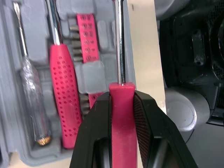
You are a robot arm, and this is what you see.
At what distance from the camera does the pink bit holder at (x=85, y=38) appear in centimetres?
12.8 centimeters
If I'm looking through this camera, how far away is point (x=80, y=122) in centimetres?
13.2 centimeters
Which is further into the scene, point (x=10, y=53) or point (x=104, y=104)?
point (x=10, y=53)
